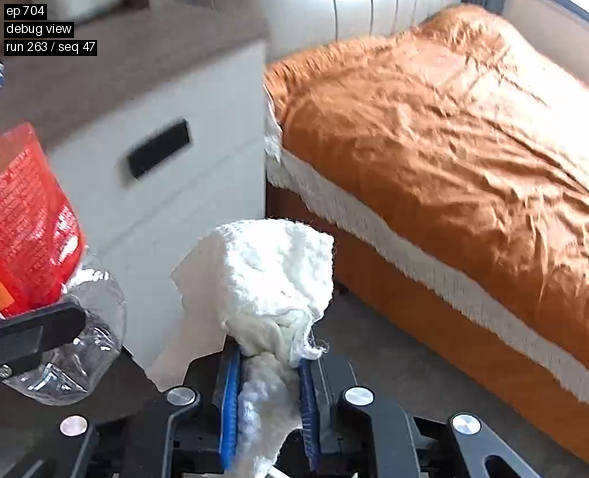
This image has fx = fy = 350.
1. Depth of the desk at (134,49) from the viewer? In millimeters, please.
280 millimeters
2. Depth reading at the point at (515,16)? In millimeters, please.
1469 millimeters
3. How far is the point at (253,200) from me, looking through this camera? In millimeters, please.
551 millimeters
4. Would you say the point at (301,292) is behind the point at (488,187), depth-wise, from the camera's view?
No
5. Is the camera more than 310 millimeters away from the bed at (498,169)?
Yes
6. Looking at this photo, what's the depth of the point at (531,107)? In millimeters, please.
877 millimeters
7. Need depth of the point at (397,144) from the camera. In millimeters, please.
636 millimeters
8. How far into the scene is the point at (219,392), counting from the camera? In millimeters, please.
80 millimeters
